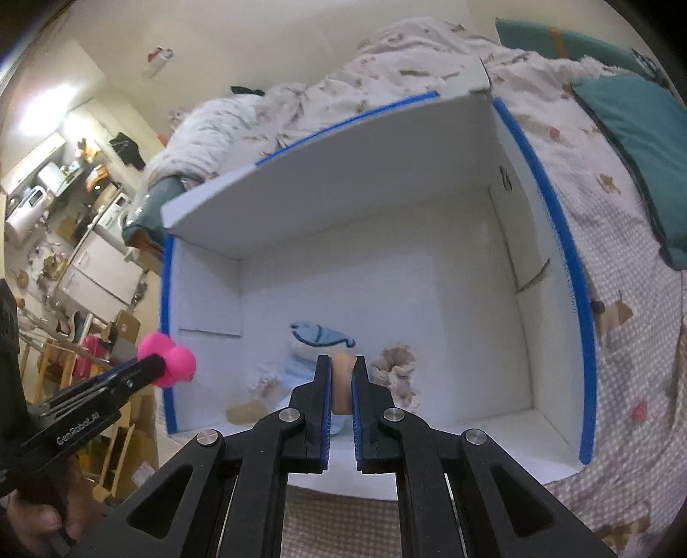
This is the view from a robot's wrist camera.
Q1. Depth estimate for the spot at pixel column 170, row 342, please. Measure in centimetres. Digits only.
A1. 18.4

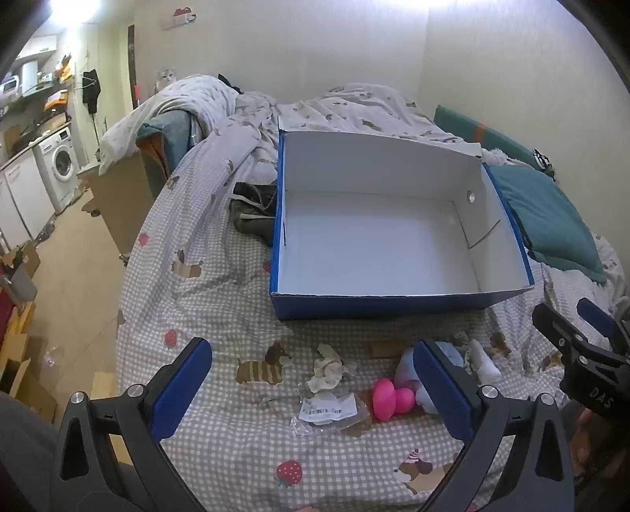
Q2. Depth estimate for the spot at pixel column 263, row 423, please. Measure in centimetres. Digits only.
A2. 20.3

